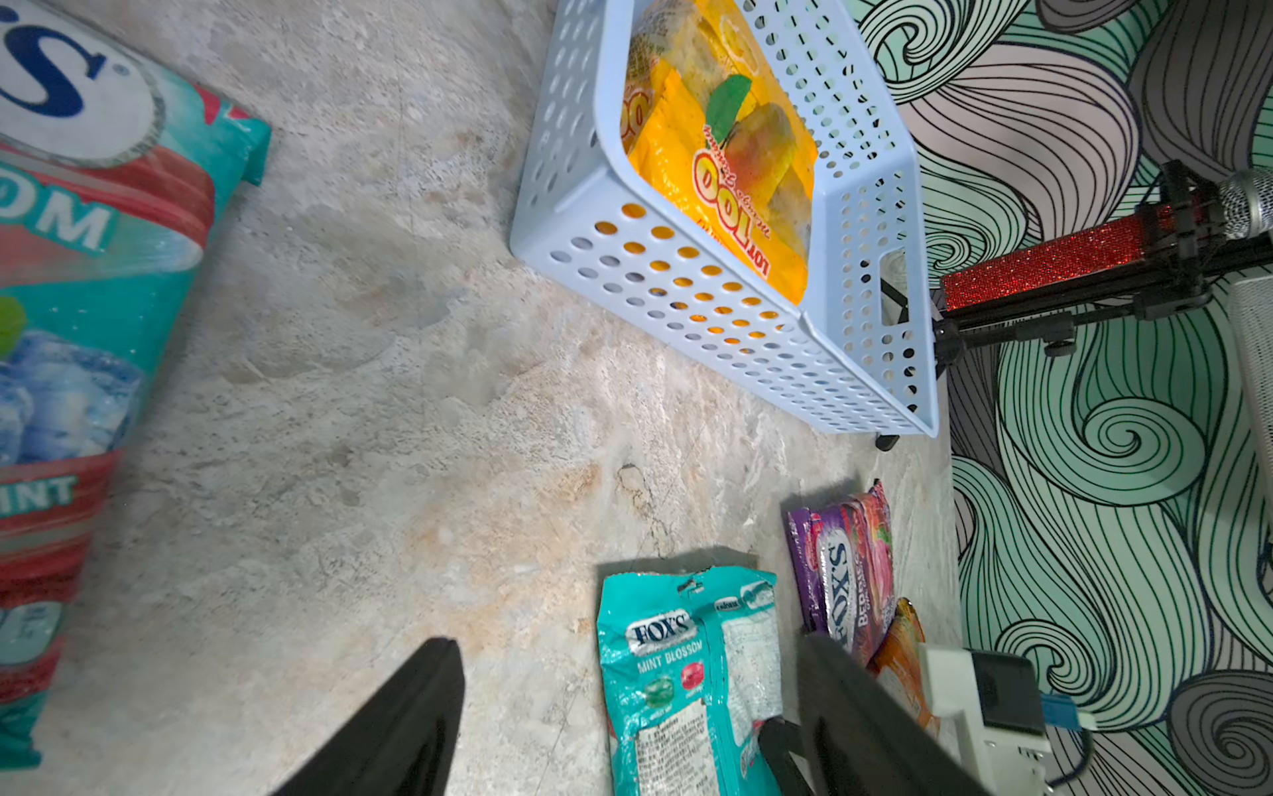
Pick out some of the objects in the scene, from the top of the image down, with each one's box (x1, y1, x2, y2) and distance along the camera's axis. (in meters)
- yellow candy bag: [621, 0, 818, 304], 0.228 m
- light blue plastic basket: [510, 0, 939, 436], 0.392 m
- purple candy bag: [814, 504, 869, 652], 0.331 m
- purple candy bag: [787, 508, 827, 632], 0.322 m
- teal candy bag: [597, 567, 782, 796], 0.230 m
- orange candy bag: [867, 598, 940, 738], 0.382 m

